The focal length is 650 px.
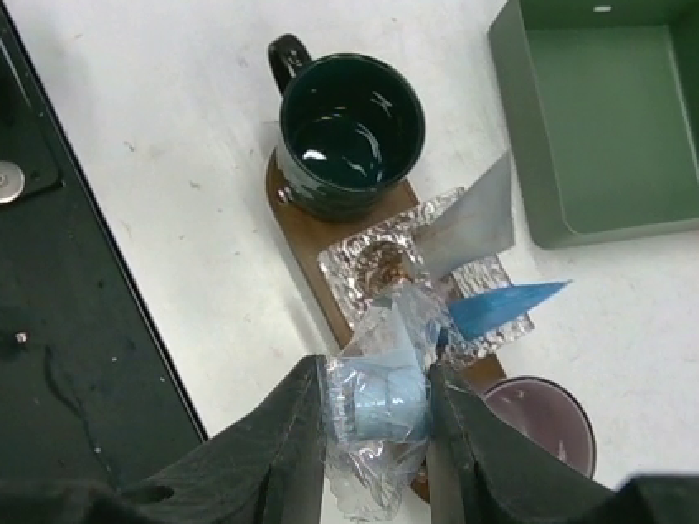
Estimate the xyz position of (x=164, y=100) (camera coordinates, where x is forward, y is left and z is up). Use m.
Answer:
(0.493, 0.136, 0.119)

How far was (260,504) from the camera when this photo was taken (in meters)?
0.071

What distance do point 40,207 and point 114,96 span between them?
0.316 ft

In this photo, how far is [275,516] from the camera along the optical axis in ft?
0.246

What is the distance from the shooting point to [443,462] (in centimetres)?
10.2

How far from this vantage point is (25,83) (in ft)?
1.560

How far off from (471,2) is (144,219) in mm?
325

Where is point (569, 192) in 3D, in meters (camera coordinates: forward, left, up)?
(0.538, -0.184, 0.058)

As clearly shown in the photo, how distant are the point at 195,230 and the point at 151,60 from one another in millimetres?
133

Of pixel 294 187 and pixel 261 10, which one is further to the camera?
pixel 261 10

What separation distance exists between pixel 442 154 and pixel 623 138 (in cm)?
17.0

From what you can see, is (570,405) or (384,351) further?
(570,405)

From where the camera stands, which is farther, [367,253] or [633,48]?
[633,48]

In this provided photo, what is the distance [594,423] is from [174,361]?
0.326 metres

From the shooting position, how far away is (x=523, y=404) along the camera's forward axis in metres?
0.428

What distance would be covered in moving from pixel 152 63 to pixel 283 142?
170mm

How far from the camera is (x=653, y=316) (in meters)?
0.533

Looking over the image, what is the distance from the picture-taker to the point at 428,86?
0.534 m

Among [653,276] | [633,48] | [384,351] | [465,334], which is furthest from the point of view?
[633,48]

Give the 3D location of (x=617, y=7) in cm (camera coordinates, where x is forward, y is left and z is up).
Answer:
(53.7, -22.4, 21.2)

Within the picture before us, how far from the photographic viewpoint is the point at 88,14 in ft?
1.624

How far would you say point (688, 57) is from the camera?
56.7 cm

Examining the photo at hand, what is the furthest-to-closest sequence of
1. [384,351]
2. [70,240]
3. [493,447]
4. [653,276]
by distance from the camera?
[653,276]
[70,240]
[384,351]
[493,447]
